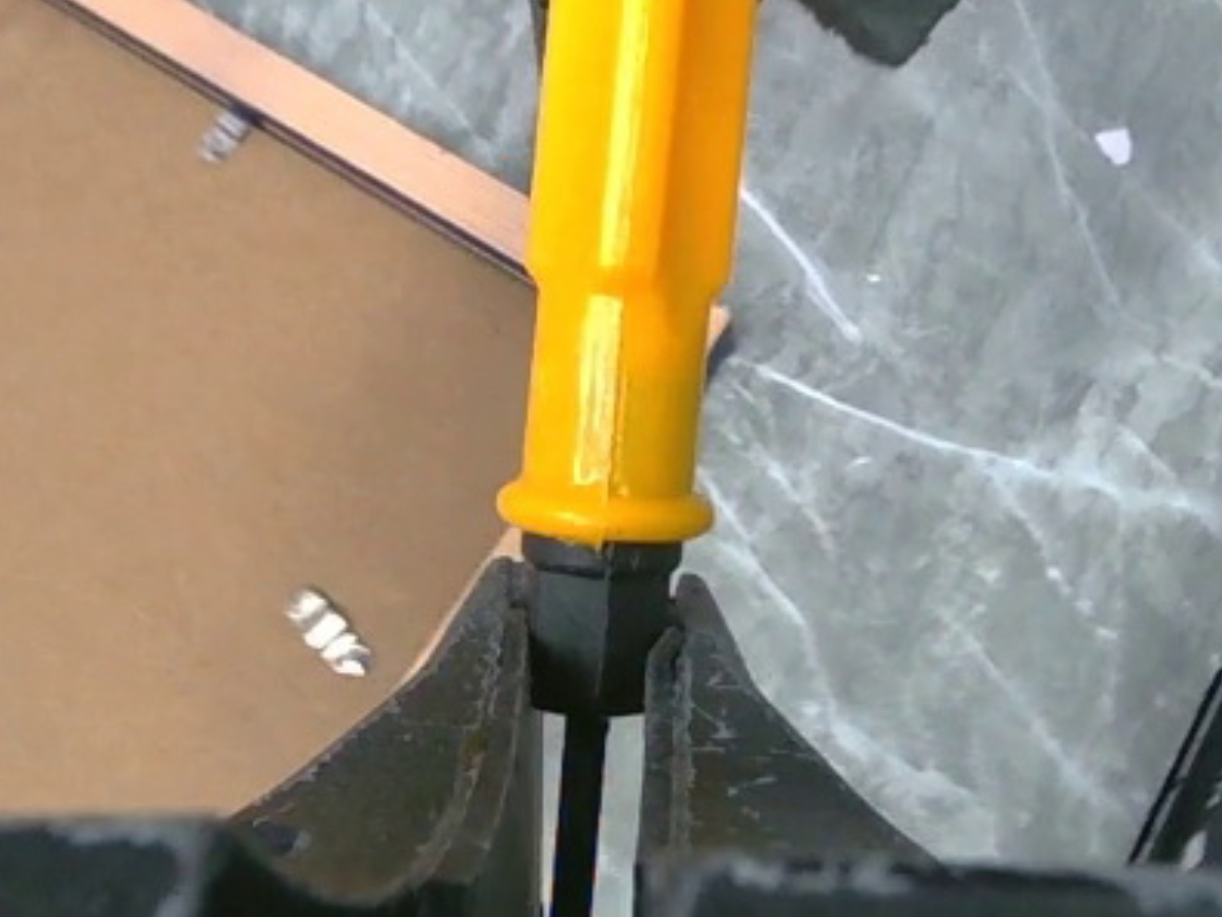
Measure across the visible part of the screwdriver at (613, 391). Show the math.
Actual size ≈ 1.5 cm
Edges: (528, 383), (697, 400)
Size in pixels = sqrt((697 - 528)^2 + (400 - 383)^2) = 170 px
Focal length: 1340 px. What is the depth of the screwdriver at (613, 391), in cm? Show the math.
Depth = focal length * actual size / size in pixels = 1340 * 1.5 / 170 = 11.8 cm
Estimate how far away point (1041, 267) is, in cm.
31.4
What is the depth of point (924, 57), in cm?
33.3
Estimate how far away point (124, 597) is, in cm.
29.4
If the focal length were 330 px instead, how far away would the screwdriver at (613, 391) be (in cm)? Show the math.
Depth = focal length * actual size / size in pixels = 330 * 1.5 / 170 = 2.9 cm
